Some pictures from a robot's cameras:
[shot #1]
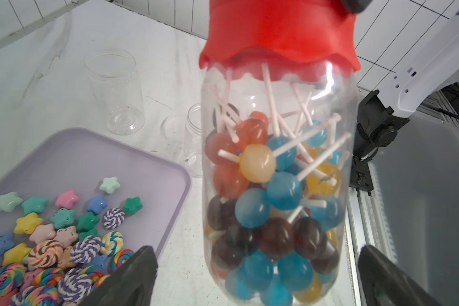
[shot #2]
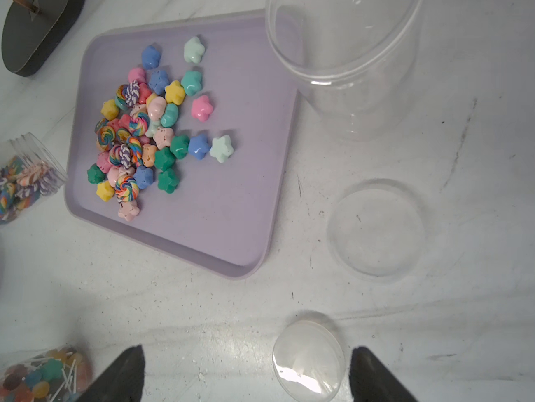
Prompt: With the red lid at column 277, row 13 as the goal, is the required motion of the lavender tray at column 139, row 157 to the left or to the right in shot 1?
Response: right

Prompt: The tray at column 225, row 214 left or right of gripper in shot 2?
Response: left

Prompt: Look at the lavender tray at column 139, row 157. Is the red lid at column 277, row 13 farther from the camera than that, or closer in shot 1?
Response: closer

